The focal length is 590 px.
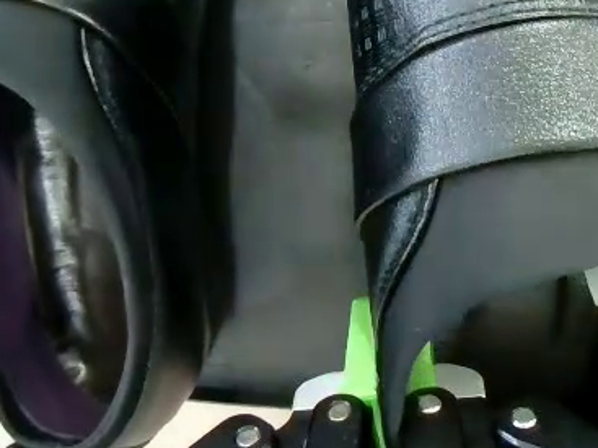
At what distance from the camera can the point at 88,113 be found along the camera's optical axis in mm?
115

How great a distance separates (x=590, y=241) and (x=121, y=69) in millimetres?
100

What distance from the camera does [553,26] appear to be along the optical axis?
8.0 cm

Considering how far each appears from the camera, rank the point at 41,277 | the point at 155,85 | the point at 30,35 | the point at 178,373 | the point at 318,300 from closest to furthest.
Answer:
the point at 30,35 < the point at 155,85 < the point at 178,373 < the point at 41,277 < the point at 318,300

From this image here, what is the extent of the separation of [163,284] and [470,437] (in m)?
0.079

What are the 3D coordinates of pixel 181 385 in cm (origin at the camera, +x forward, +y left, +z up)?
(16.6, 3.5, -4.7)

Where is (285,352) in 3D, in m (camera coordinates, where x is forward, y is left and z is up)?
(0.226, 0.006, -0.050)

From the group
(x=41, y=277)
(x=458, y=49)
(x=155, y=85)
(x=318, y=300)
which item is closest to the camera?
(x=458, y=49)

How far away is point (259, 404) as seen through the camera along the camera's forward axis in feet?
0.776

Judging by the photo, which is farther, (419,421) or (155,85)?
(155,85)

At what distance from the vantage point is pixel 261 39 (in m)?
0.190

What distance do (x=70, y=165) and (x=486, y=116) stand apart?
5.50 inches

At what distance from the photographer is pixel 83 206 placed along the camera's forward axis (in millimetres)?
182

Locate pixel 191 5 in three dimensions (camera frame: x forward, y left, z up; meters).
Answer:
(0.150, 0.030, 0.058)

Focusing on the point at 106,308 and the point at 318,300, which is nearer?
the point at 106,308

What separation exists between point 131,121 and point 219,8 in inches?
3.14

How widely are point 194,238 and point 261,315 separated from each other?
0.228 ft

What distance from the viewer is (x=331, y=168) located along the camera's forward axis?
0.199 metres

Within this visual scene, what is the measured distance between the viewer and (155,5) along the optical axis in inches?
5.30

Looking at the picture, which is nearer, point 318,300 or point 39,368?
point 39,368

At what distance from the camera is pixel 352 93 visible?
18.9 centimetres

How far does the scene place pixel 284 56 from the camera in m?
0.190

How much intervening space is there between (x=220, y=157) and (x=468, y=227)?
0.436 ft
